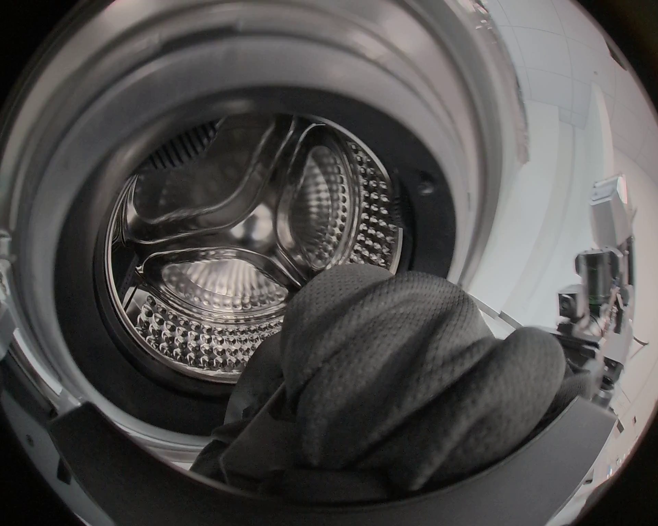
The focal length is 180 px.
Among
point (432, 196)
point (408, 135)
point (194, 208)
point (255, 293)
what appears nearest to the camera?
point (408, 135)

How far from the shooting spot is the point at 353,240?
0.453 meters

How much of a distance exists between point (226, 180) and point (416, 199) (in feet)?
0.966

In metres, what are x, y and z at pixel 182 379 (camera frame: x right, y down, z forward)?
(-0.157, 0.126, 0.134)

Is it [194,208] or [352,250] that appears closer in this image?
[194,208]

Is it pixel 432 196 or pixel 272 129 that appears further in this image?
pixel 272 129

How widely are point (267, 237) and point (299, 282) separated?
15.3cm

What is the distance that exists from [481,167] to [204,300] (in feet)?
1.592

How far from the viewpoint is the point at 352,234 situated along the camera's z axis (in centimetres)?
45.0

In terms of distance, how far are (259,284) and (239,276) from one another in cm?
5.3

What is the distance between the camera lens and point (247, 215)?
0.300 m

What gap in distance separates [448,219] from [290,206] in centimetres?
28.9

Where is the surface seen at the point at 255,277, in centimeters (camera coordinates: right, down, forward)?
(-16.3, 3.4, 38.3)

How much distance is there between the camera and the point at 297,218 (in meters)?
0.369

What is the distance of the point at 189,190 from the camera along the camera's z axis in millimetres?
243

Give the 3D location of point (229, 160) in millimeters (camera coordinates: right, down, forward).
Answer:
(-170, -175, 256)

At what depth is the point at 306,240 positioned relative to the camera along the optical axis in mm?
411

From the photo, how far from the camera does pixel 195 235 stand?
0.276 metres

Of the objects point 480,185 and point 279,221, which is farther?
point 279,221

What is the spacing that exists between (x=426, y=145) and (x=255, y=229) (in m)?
0.319

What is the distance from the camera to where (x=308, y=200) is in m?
0.374

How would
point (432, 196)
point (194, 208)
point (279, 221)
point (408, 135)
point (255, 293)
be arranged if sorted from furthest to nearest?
point (255, 293), point (279, 221), point (194, 208), point (432, 196), point (408, 135)

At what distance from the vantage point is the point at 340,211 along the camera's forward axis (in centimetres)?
43.1
